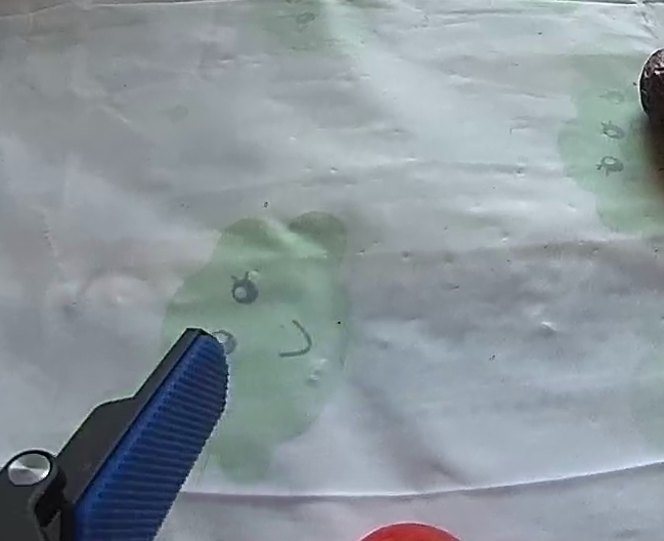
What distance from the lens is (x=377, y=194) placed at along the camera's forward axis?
0.557 ft

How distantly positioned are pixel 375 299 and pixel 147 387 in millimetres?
68

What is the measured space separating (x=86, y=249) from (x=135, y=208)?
0.019 m

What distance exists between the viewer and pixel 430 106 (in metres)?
0.187

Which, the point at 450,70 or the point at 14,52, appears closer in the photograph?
the point at 450,70

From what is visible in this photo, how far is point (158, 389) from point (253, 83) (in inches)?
4.84

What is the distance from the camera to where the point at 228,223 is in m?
0.168

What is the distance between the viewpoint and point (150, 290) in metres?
0.159

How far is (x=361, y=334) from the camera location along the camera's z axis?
15.0 centimetres

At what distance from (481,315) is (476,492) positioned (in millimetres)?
44

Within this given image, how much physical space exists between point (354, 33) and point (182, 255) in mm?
101

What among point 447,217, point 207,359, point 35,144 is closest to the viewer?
point 207,359

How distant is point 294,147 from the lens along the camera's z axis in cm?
18.0

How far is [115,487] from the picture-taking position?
8.4cm

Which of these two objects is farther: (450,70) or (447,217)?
(450,70)

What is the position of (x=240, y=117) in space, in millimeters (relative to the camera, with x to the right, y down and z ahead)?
(-29, -46, 189)

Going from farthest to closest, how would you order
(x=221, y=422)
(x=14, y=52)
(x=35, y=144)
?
(x=14, y=52), (x=35, y=144), (x=221, y=422)

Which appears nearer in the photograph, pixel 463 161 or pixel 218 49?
pixel 463 161

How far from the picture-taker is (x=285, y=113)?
188mm

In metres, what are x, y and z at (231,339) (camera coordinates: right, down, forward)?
(-0.024, 0.017, 0.151)

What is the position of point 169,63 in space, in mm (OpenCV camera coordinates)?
(-59, -68, 205)

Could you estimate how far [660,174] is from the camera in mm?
168
